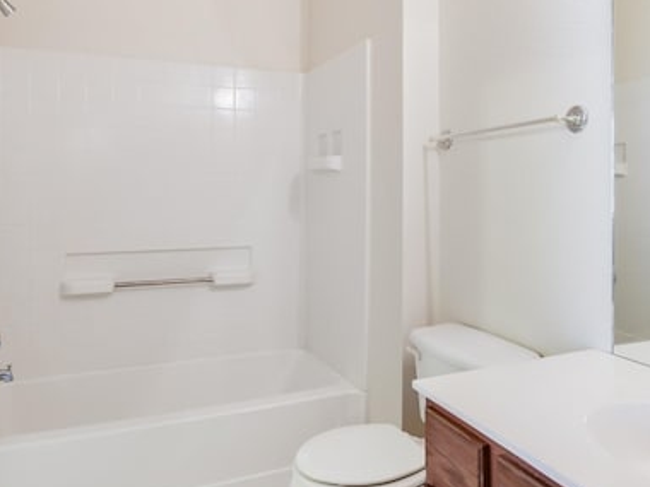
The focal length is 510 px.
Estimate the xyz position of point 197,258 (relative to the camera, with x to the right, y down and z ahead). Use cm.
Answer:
(-64, 7, 264)

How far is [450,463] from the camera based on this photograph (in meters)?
1.00

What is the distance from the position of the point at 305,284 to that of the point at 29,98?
1.57 m

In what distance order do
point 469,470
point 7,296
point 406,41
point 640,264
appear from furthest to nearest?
point 7,296 > point 406,41 > point 640,264 > point 469,470

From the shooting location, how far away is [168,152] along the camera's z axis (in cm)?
254

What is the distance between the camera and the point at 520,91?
150cm

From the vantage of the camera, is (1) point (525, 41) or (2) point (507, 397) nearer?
(2) point (507, 397)

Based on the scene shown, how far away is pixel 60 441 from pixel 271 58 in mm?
1982

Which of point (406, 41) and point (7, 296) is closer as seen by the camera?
point (406, 41)

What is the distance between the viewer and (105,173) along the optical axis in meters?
2.44

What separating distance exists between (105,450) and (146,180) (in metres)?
1.22

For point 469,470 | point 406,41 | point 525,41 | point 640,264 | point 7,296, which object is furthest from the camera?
point 7,296

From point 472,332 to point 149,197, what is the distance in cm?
166

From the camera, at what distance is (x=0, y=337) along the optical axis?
2328 mm

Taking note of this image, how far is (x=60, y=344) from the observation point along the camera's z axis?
242cm

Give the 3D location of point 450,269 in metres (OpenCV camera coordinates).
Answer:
(0.46, 0.09, 1.85)

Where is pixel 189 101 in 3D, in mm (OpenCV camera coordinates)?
(-679, -717, 2550)

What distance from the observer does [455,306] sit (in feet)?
5.99

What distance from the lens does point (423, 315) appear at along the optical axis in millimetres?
1906

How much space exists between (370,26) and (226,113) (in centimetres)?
93

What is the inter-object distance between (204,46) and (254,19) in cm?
31

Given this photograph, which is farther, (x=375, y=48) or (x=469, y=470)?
(x=375, y=48)

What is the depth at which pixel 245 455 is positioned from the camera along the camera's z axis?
203 cm
